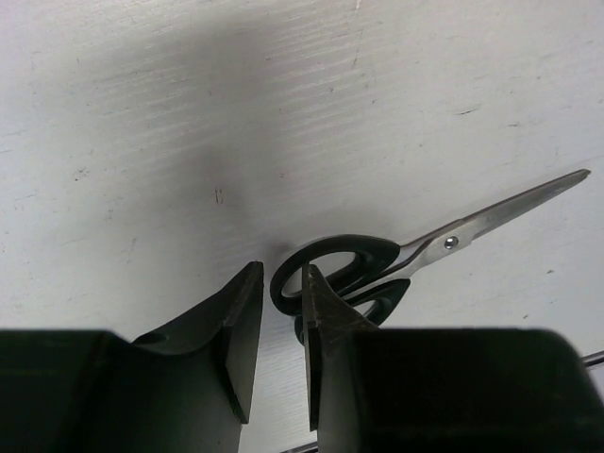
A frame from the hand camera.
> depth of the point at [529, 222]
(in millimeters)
Roughly 182mm from the viewpoint.
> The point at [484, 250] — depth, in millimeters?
Depth: 187mm.
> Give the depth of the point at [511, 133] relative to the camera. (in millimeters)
Close to 153mm.
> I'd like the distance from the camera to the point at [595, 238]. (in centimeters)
It's 19.8cm away.
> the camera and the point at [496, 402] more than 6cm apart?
No.
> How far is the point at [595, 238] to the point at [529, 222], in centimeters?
Best guess: 5.0cm.
